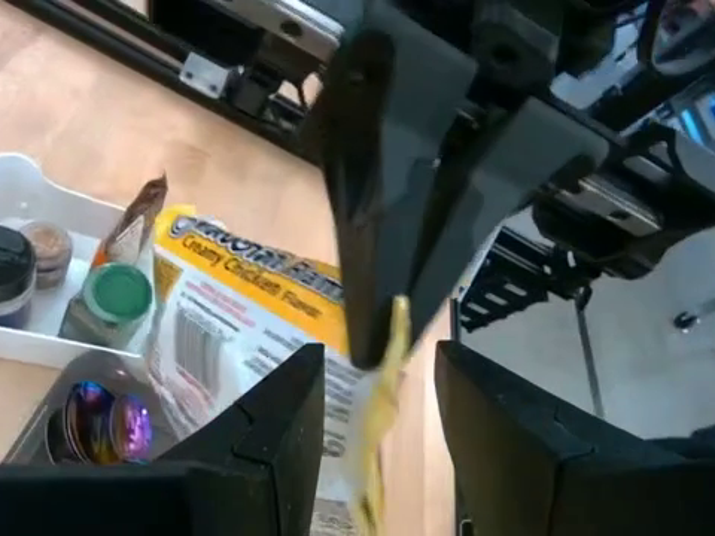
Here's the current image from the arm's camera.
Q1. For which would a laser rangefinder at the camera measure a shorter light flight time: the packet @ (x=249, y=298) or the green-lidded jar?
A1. the packet

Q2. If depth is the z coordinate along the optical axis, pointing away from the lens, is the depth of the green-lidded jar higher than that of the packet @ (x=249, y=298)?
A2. yes

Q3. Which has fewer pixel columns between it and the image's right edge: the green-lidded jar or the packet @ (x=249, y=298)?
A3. the packet

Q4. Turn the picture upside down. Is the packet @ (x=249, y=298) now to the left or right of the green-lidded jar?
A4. left

